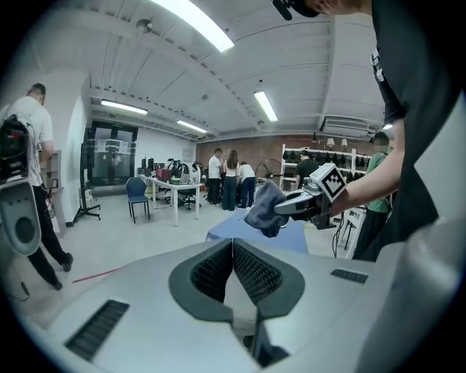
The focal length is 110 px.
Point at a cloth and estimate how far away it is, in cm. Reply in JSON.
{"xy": [263, 218], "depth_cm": 25.6}
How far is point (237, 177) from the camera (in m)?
3.314
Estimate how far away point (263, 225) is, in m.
0.255
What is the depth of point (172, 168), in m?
1.873
